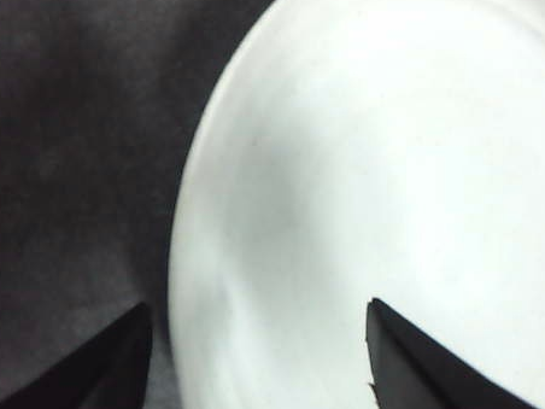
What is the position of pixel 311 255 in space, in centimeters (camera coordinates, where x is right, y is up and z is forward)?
(1.2, -1.6, 17.4)

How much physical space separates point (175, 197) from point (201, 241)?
0.062 ft

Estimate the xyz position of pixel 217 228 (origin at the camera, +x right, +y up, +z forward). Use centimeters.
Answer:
(-1.6, -0.7, 15.7)

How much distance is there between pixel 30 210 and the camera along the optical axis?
149mm

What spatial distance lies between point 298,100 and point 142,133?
0.165 feet

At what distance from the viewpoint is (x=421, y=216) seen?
191 millimetres

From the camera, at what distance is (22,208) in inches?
5.84

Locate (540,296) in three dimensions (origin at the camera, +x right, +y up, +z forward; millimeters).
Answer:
(99, -34, 208)

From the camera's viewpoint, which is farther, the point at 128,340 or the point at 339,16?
the point at 339,16

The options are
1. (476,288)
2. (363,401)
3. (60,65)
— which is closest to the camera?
(60,65)

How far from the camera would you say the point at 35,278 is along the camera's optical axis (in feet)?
0.49

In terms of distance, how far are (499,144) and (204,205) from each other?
0.387 ft

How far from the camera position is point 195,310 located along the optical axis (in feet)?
0.48

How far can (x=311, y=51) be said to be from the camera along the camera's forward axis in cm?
17.7

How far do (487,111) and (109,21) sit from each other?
13.7 cm

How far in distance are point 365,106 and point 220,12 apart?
5.7 centimetres

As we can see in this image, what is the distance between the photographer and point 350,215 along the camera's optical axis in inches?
7.08

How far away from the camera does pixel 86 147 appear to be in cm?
15.5

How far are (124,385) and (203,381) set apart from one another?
0.04 m

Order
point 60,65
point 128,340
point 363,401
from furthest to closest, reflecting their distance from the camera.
point 363,401 → point 60,65 → point 128,340

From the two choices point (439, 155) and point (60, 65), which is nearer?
point (60, 65)

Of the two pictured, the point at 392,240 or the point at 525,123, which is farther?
the point at 525,123

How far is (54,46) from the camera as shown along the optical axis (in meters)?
0.15
